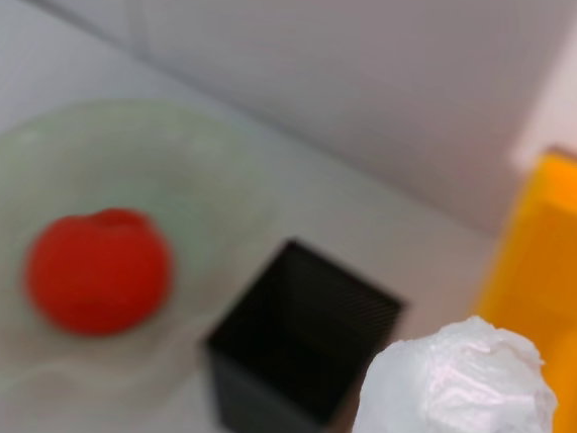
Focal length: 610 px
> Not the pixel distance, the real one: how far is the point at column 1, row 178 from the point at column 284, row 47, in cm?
21.4 cm
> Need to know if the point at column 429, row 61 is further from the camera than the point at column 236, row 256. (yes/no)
no
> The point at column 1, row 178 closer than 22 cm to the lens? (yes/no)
no
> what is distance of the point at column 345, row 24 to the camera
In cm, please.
38.4 cm
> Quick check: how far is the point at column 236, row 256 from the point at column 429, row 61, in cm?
18.5 cm
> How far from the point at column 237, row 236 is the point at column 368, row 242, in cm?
9.5 cm
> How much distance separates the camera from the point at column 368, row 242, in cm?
44.7 cm
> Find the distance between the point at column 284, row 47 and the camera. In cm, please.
42.9 cm
